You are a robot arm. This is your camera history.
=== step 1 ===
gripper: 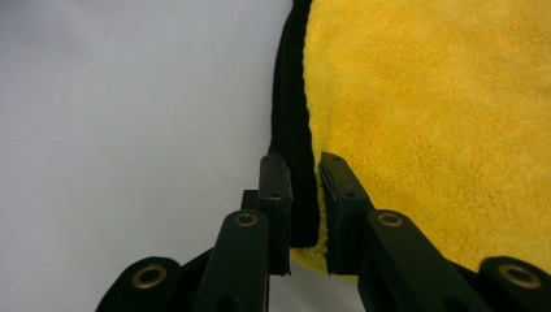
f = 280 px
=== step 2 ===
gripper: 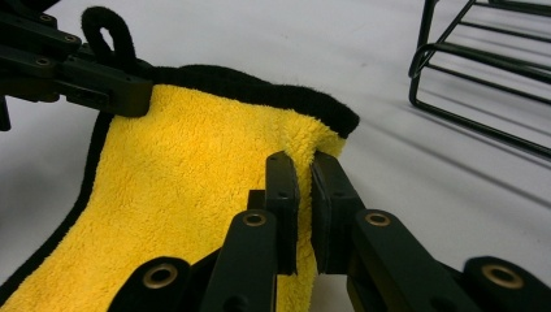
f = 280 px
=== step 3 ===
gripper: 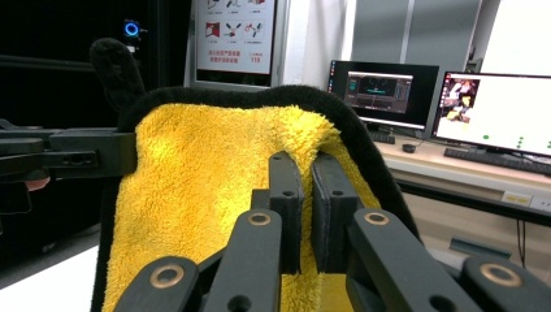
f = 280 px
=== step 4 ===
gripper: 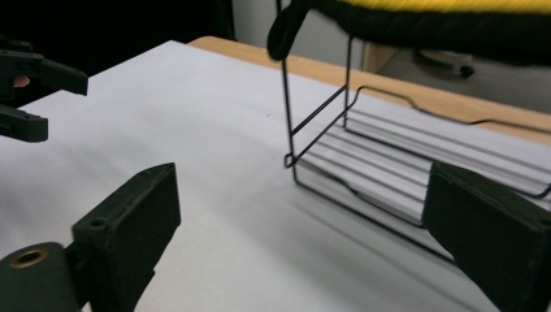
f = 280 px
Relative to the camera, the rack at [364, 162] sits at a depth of 30.9 centimeters.
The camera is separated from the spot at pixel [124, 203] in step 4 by 6.8 centimeters.
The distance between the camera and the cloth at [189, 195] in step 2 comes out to 13.4 centimeters.
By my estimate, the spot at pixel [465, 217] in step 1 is 9.7 centimeters from the camera.
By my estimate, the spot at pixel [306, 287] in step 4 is 21.7 centimeters from the camera.
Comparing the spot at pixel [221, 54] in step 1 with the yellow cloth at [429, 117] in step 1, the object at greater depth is the spot at pixel [221, 54] in step 1.
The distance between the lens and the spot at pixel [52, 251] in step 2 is 16.0 centimeters.
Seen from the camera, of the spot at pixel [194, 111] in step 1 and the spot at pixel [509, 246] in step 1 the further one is the spot at pixel [194, 111] in step 1.
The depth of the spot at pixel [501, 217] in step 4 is 6.5 centimeters.
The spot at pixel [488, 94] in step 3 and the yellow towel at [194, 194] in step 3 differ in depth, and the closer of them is the yellow towel at [194, 194] in step 3.
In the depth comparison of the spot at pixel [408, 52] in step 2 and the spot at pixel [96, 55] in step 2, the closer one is the spot at pixel [96, 55] in step 2.
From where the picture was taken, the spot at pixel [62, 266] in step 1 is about 13.1 centimeters away.
